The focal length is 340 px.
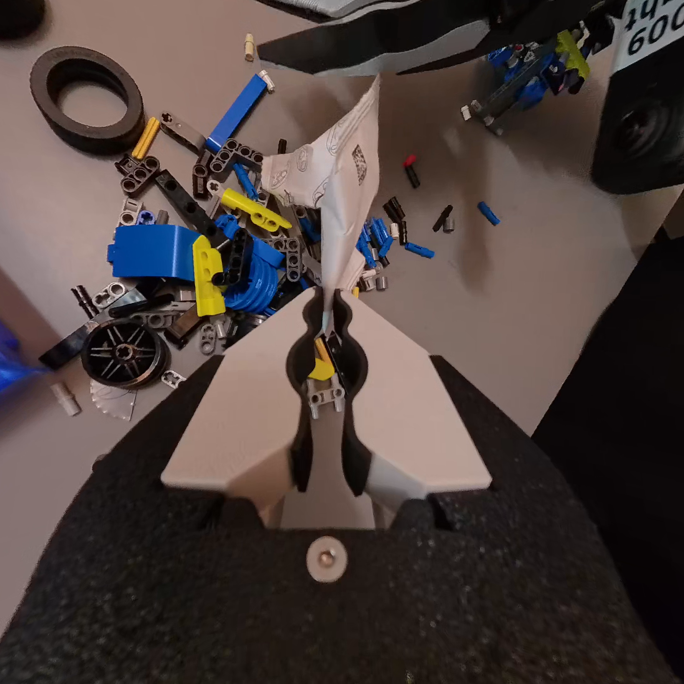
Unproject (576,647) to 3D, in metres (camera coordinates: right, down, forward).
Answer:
(0.029, 0.038, 0.045)

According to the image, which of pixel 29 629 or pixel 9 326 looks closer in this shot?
pixel 29 629

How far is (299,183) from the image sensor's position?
0.467 ft

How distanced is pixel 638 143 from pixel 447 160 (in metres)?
0.142

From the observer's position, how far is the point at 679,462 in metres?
0.244

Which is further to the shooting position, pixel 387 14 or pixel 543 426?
pixel 543 426

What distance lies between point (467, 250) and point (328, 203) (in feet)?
0.621

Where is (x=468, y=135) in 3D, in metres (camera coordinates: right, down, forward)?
(0.103, -0.169, 0.272)

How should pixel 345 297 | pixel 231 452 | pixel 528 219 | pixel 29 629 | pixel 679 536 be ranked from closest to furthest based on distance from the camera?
pixel 29 629, pixel 231 452, pixel 345 297, pixel 679 536, pixel 528 219

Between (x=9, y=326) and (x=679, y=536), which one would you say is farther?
(x=679, y=536)

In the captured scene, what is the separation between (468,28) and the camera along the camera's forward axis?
135 mm

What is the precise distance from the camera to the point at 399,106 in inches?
9.47

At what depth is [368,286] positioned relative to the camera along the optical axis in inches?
8.78

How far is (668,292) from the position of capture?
0.321 meters

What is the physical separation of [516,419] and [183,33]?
0.354 metres

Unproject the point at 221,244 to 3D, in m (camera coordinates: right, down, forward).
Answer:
(-0.059, -0.048, 0.161)

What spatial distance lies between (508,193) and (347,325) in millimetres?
262

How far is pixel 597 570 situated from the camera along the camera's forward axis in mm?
55

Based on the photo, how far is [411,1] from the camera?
131 millimetres

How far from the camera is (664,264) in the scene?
35.7 centimetres

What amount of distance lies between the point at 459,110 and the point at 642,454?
0.298 meters

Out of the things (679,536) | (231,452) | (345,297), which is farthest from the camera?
(679,536)

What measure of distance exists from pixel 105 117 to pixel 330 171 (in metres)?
0.131
